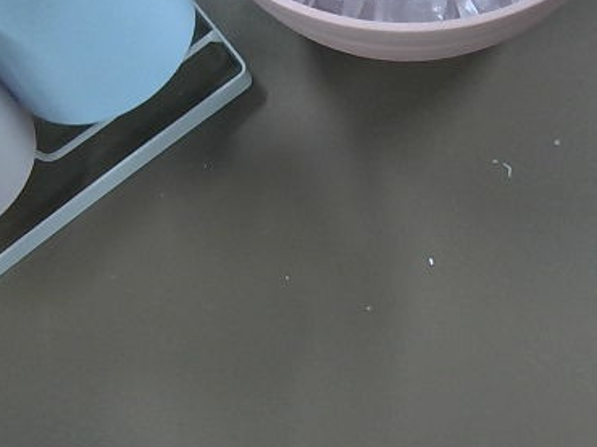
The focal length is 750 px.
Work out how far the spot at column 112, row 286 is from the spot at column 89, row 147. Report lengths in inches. 2.6 in
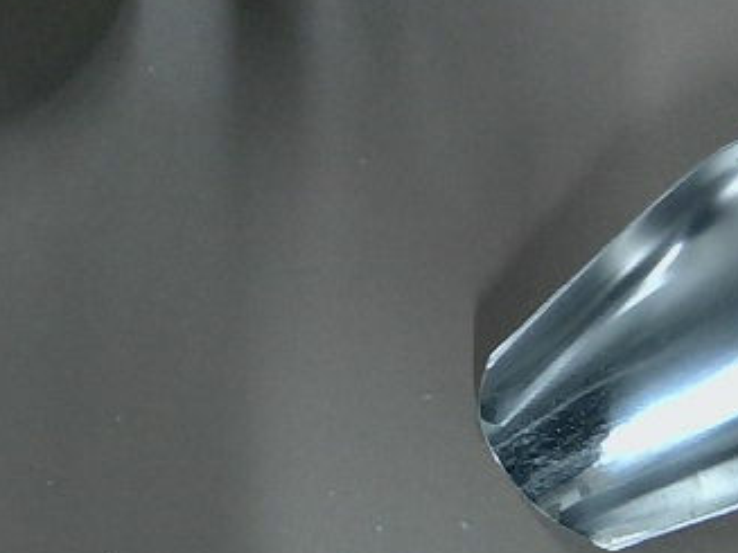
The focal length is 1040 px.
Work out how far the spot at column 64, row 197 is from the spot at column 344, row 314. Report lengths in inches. 3.8 in
